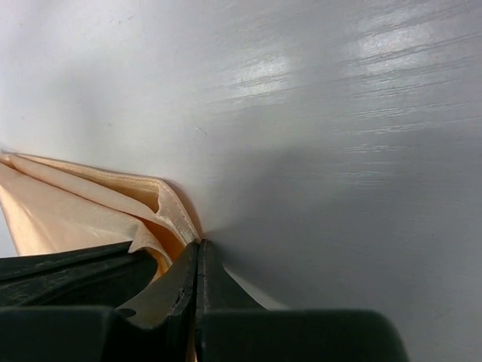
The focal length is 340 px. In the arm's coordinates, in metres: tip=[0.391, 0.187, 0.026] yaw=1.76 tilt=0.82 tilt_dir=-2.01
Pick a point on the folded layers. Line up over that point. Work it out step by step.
Folded layers: at (67, 212)
Spot straight below the gripper: (201, 248)
Gap right in the image ~ -0.110 m
Gap up in the image ~ -0.012 m (measured in the arm's xy plane; from this camera angle, the point appears above the landing spot)
Image right, in the arm's axes = (cos(yaw), sin(yaw)) = (cos(1.76), sin(1.76)) = (-0.188, 0.982)
Image up, in the arm's axes = (-sin(yaw), cos(yaw)) = (-0.982, -0.188)
Move = gap right * image right + gap up * image up = -0.110 * (-0.188, 0.982) + (-0.012) * (-0.982, -0.188) = (0.032, -0.106) m
Goal = tip + move = (0.391, 0.187) + (0.032, -0.106) = (0.423, 0.081) m
Length of the move = sqrt(0.032**2 + (-0.106)**2) = 0.111 m
Already lined up (within 0.02 m)? 0.111 >= 0.02, so no
